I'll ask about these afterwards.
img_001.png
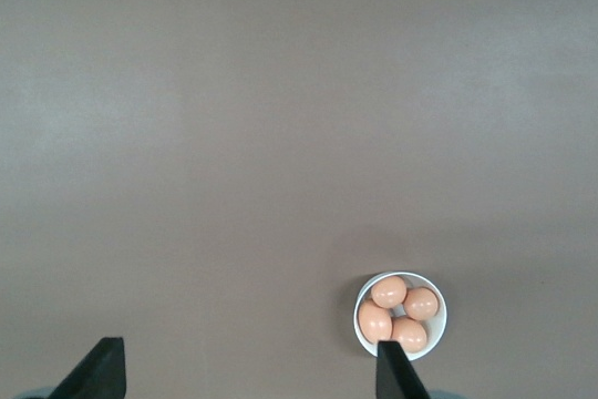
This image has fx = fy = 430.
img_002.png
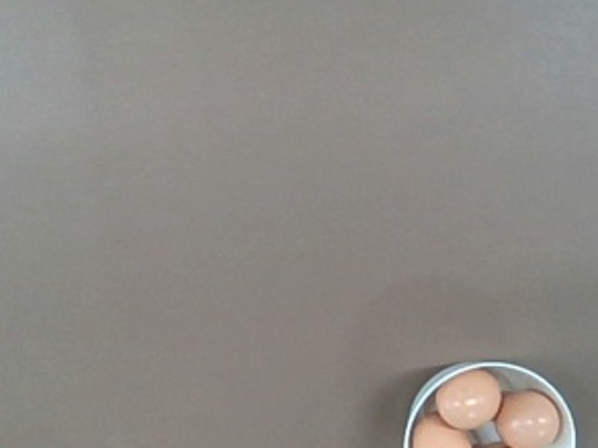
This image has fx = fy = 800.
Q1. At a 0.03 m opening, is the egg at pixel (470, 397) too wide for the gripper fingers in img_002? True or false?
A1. true

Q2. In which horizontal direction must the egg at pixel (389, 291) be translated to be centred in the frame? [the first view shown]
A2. left

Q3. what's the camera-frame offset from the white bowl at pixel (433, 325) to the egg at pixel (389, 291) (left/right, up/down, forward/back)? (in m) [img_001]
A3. 0.060 m left, 0.047 m up, 0.011 m back

